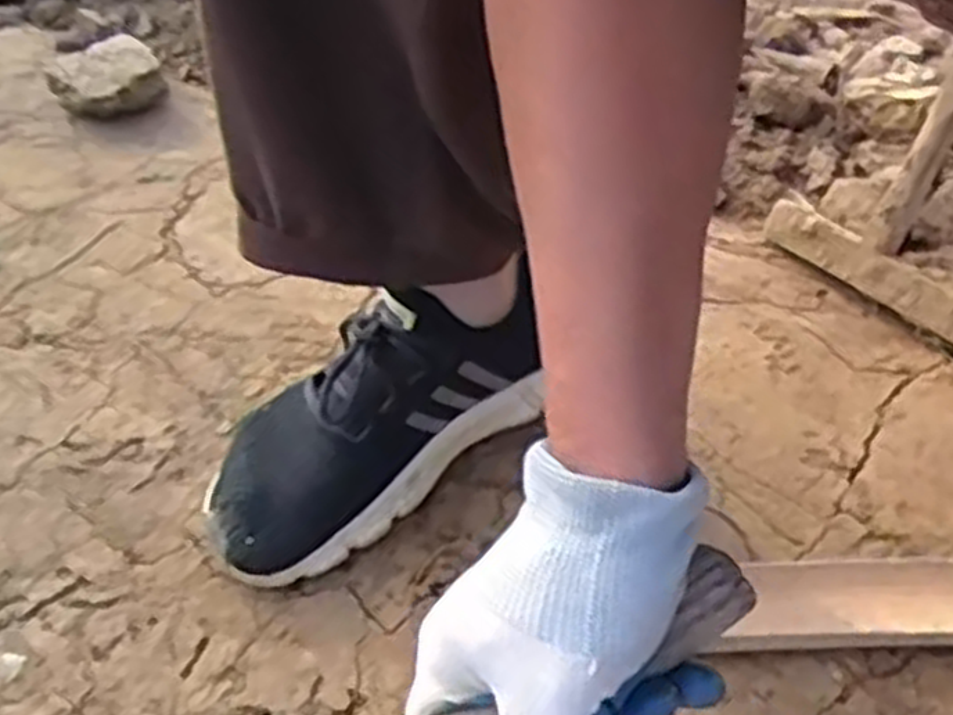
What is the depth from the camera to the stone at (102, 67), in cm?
85.4
